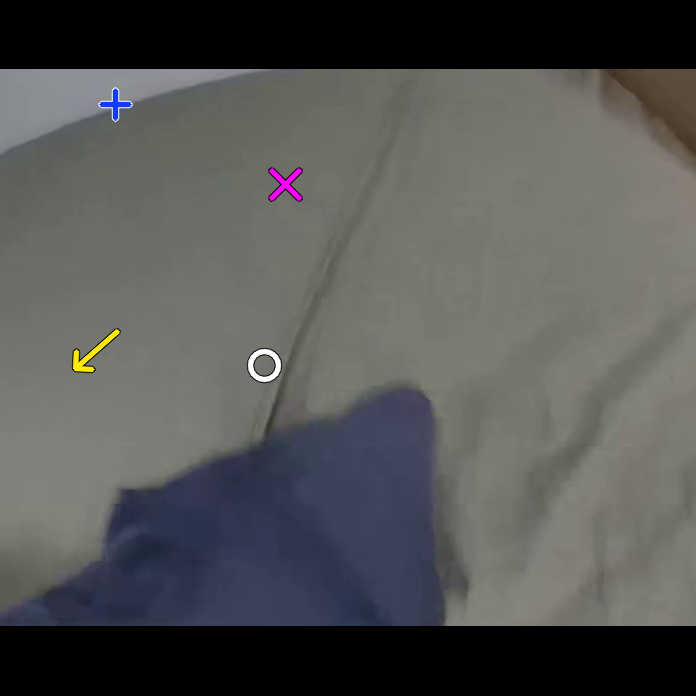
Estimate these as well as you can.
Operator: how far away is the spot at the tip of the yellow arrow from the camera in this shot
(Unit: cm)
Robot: Around 32cm
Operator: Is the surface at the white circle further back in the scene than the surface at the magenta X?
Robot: Nope
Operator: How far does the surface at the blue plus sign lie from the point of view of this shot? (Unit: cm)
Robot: Around 76cm
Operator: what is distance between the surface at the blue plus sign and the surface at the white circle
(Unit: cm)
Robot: Around 73cm
